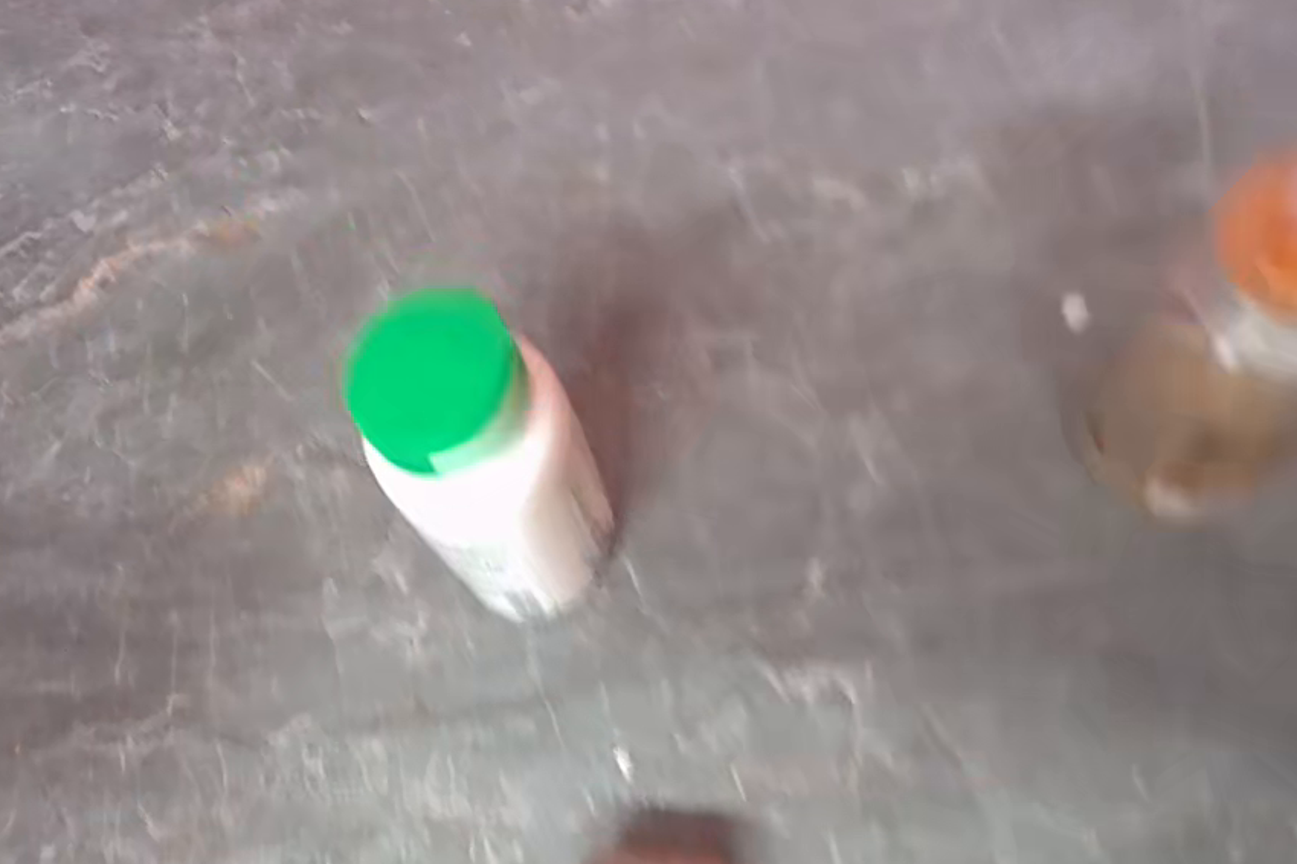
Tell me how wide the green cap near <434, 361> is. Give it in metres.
0.038 metres.
